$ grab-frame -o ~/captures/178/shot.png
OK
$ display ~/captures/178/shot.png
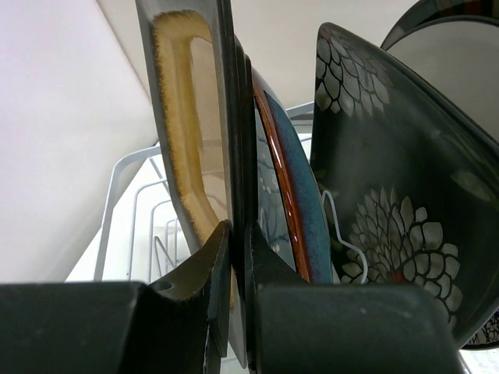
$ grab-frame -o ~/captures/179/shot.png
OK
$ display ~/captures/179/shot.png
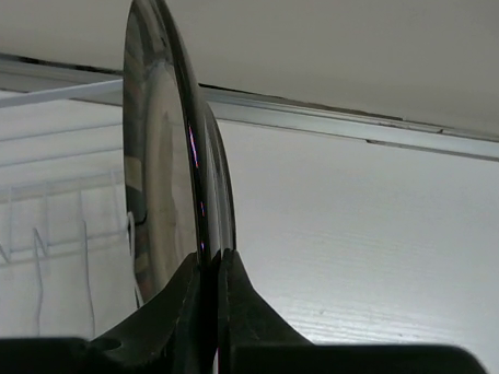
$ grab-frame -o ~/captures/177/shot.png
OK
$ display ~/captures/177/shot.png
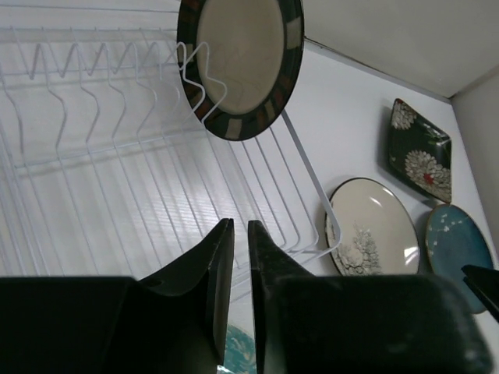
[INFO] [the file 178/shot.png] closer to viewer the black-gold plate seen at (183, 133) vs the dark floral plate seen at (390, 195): the dark floral plate
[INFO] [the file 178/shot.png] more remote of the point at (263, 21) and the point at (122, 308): the point at (263, 21)
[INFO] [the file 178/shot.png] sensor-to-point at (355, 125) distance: 222 mm
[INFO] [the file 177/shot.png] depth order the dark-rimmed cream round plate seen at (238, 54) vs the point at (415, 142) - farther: the point at (415, 142)
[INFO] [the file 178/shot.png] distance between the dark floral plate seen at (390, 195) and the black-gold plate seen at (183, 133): 163 mm
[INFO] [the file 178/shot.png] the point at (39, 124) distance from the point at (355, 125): 354 mm
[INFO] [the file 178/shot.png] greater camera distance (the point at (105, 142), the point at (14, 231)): the point at (105, 142)
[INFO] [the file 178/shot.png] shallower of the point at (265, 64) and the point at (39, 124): the point at (39, 124)
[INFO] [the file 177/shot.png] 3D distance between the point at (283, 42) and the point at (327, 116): 304 mm
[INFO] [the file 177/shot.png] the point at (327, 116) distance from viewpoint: 578 mm
